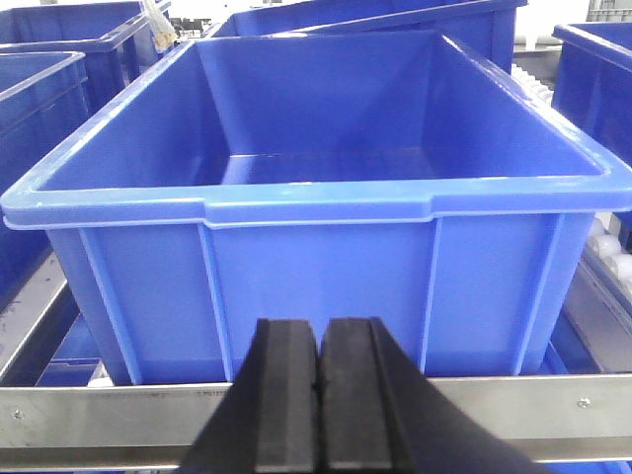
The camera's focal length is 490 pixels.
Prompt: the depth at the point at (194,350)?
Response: Around 33 centimeters

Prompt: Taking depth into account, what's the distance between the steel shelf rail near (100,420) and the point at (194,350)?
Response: Around 9 centimeters

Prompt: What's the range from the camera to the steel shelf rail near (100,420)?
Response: Around 34 centimeters

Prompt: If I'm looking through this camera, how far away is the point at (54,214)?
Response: Around 27 centimeters

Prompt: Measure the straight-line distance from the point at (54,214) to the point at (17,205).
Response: Around 2 centimeters

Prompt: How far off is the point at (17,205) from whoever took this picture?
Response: Around 27 centimeters

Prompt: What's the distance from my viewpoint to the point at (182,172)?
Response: Around 56 centimeters

